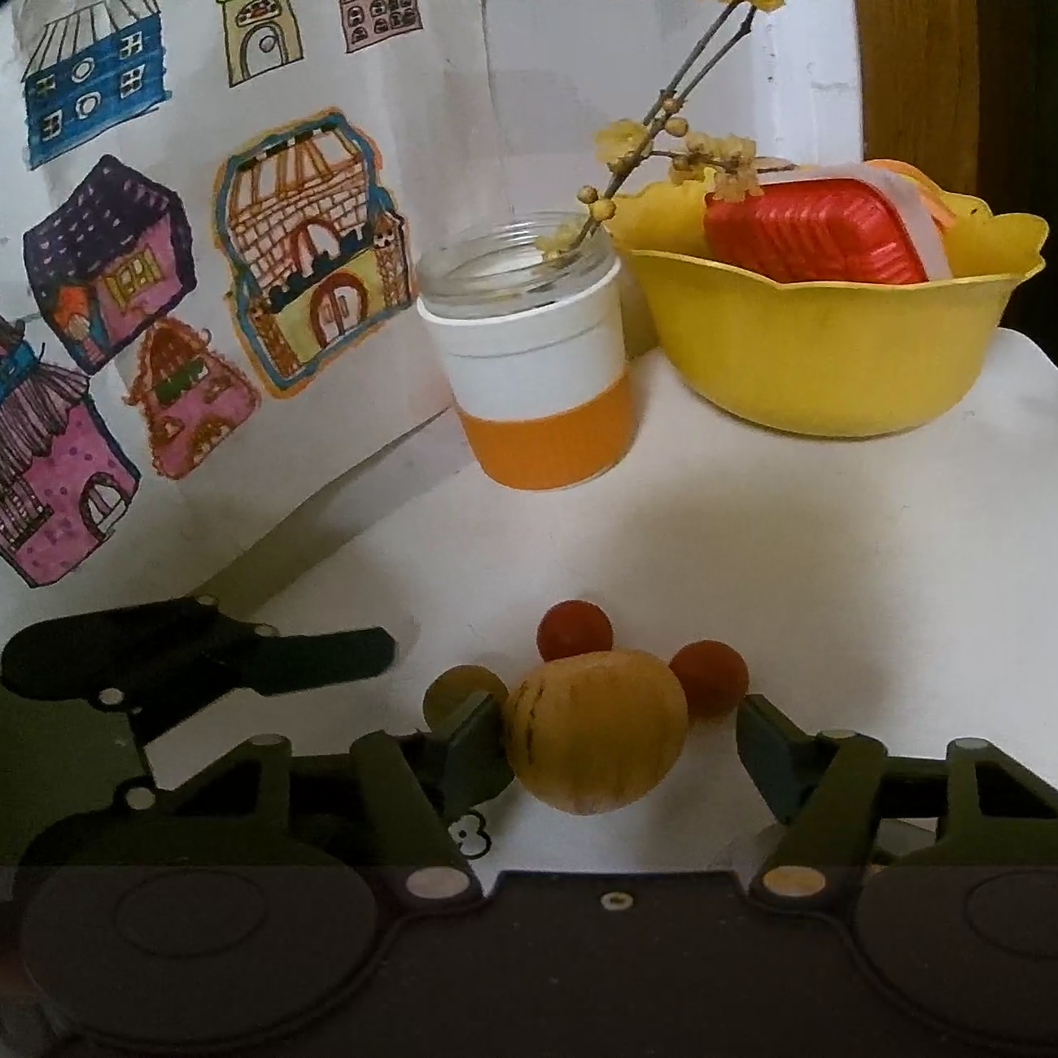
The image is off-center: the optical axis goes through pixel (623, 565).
how far is the orange-and-white jar from the camera along each axis (x right, y up, z backward)? give three numbers in millimetres.
=> (-32, 83, -208)
